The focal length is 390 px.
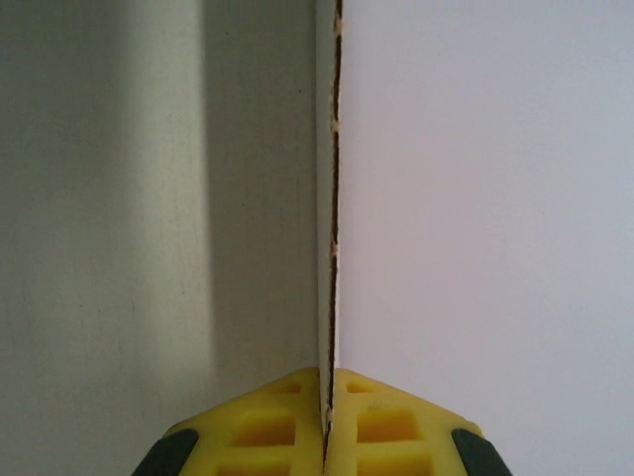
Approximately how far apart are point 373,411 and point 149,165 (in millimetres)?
81

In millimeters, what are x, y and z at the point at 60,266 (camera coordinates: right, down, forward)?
(-71, 8, 105)

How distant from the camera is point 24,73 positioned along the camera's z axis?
94 mm

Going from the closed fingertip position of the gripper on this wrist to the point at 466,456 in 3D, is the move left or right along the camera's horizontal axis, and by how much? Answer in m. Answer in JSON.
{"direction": "right", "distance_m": 0.021}

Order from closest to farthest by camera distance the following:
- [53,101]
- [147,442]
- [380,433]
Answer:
[380,433] < [53,101] < [147,442]

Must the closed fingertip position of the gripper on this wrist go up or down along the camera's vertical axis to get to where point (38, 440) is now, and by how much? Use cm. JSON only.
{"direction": "down", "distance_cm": 2.4}

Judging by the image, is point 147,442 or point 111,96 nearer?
point 111,96

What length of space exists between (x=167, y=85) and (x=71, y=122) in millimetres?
26

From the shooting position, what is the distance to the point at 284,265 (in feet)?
0.362

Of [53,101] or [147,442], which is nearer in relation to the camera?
[53,101]

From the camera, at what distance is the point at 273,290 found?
0.111 m

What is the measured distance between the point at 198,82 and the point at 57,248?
58mm

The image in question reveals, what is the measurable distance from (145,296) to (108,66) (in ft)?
0.200

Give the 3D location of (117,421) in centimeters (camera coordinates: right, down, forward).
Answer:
(-6.1, 5.6, 11.7)

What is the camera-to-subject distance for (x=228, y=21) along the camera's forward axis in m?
0.096

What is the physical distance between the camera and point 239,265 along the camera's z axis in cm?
10.9

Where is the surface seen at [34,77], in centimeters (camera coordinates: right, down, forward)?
(-7.0, -3.9, 9.5)

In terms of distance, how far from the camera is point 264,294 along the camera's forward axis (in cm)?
11.1

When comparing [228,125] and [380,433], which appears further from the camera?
[228,125]

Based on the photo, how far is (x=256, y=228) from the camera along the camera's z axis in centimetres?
10.8

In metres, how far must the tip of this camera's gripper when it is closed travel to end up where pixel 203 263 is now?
0.046

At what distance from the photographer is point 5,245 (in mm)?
101

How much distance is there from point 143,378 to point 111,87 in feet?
0.268

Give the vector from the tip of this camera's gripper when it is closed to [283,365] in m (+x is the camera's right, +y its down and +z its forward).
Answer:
(-0.011, 0.002, 0.021)

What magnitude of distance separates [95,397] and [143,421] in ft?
0.052

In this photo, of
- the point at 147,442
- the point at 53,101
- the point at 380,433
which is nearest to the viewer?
the point at 380,433

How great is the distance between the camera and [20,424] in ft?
0.365
